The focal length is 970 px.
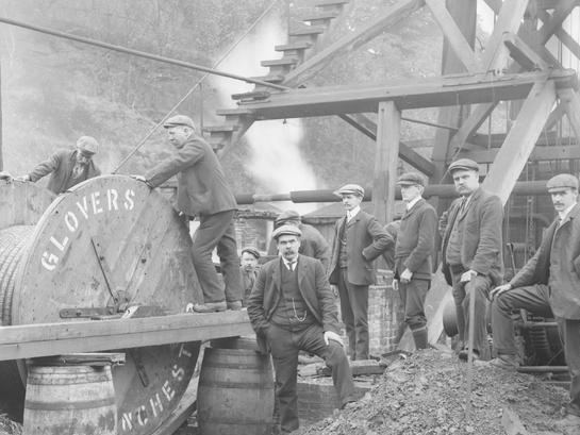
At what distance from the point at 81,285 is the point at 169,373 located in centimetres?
172

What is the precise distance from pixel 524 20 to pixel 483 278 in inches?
363

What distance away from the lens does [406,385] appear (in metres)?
8.47

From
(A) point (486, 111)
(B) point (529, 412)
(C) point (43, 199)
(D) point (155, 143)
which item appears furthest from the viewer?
(D) point (155, 143)

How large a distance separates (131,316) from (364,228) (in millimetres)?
2856

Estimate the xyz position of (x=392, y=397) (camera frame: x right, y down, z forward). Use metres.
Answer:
(0.88, 1.55, 8.33)

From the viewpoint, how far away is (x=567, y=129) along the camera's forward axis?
21.0 meters

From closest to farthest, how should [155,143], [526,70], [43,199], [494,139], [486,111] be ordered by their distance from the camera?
[43,199]
[526,70]
[486,111]
[494,139]
[155,143]

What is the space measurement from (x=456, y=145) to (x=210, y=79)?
17.6m

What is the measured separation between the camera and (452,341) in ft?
34.7

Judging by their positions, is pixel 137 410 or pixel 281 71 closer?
pixel 137 410

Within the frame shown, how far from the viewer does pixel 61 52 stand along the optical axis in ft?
106

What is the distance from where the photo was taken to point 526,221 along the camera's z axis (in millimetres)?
16671

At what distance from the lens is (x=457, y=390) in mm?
8173

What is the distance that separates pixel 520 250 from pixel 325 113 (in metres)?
3.44

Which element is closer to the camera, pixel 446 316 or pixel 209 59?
pixel 446 316

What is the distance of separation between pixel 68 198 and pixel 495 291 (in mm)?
3844

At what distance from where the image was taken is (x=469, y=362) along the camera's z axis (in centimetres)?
774

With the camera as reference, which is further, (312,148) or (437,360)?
(312,148)

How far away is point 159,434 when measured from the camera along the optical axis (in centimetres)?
942

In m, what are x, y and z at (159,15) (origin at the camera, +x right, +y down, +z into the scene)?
(-3.18, -4.91, 23.50)

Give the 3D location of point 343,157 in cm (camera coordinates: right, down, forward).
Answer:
(197, -221, 3610)

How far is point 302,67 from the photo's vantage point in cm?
1403
